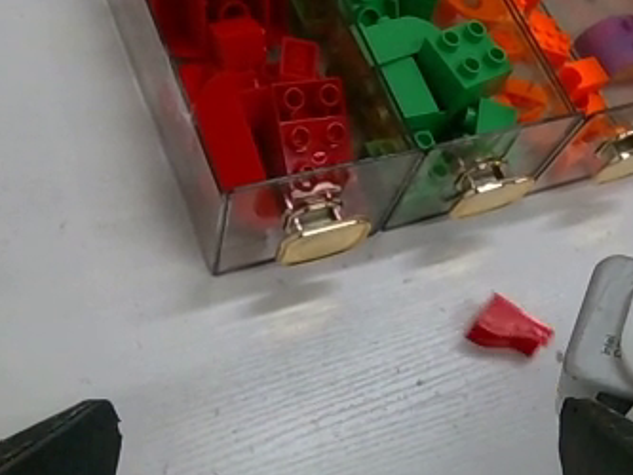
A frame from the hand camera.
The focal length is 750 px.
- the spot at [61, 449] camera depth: 0.124 m
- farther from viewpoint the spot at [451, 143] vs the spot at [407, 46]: the spot at [407, 46]
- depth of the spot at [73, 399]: 0.281 m
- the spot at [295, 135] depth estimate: 0.323 m
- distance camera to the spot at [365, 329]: 0.320 m
